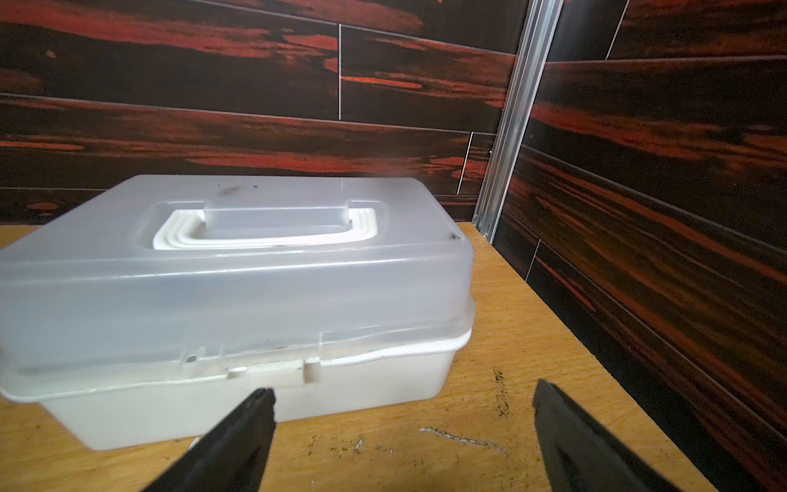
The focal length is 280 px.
(1) What's the depth of the translucent box at x=234, y=290 in this frame?
a. 55 millimeters
b. 157 millimeters
c. 78 millimeters
d. 111 millimeters
Solution: b.
(2) Relative to where the hand is now, is the translucent box at x=234, y=290 left or right?
a. right
b. left
Solution: b.
